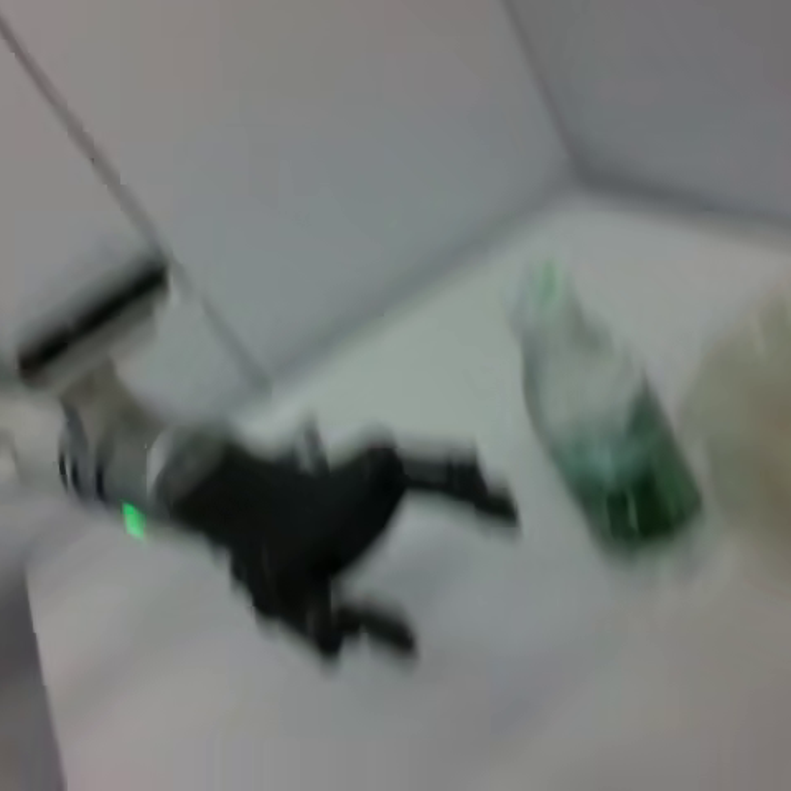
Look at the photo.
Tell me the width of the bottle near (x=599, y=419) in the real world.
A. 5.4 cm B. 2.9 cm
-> A. 5.4 cm
